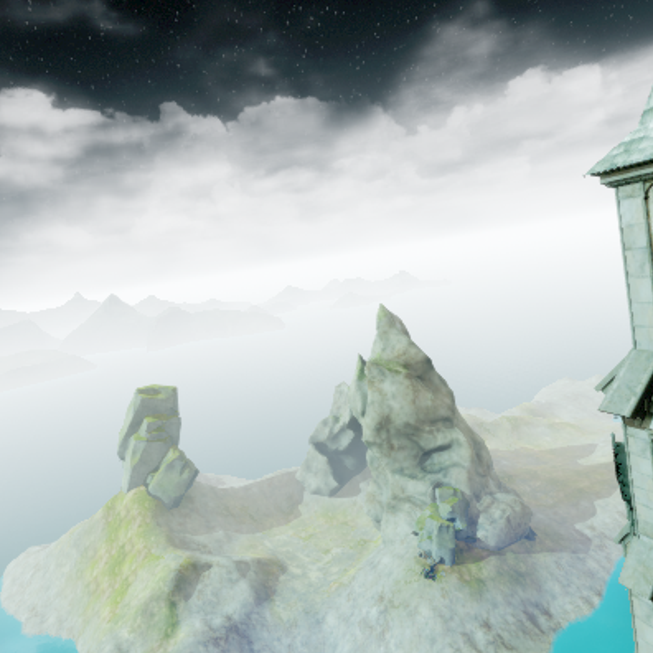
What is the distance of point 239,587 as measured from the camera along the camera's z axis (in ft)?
210

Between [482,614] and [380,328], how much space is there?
34.6 meters

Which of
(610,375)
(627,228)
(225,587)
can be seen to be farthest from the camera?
(225,587)

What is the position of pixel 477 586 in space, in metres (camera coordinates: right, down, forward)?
(15.94, 27.45, 57.66)

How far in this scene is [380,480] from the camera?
72.0m

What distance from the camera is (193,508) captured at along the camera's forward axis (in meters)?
80.2

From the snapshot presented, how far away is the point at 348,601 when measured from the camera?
200ft

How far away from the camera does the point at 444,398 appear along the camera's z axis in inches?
2795

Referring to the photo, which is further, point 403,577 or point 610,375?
point 403,577

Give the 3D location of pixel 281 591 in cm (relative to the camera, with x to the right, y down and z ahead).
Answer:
(-555, 3177, 6512)

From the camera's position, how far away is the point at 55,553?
260 feet

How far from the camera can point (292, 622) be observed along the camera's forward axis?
61.1 meters

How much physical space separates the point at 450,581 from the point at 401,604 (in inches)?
228

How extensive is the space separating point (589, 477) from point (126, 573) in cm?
6664

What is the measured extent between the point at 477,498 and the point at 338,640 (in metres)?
22.6

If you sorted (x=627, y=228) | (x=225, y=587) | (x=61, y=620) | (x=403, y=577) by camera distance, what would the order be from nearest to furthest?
(x=627, y=228) → (x=403, y=577) → (x=225, y=587) → (x=61, y=620)

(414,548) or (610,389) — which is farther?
(414,548)

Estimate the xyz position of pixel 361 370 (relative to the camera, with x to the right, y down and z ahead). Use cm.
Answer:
(516, 635, 7862)

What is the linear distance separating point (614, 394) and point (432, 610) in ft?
163

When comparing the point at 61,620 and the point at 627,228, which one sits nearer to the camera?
the point at 627,228

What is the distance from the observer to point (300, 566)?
70.3 metres

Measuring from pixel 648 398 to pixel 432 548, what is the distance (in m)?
51.7

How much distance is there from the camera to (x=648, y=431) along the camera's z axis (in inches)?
534
